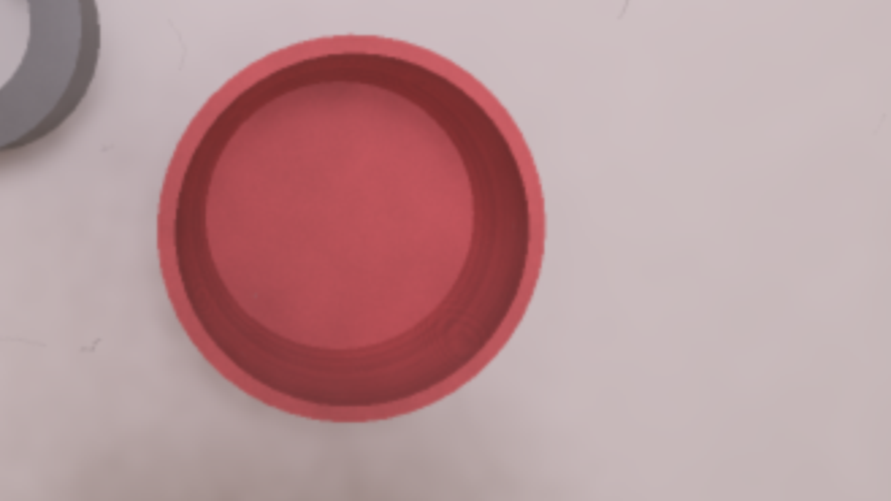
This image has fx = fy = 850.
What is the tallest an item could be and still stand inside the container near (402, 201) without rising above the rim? 1.1 inches
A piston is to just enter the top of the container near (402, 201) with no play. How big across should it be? 2.6 inches
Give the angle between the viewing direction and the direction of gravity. 15°
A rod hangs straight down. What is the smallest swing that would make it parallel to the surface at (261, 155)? 90°
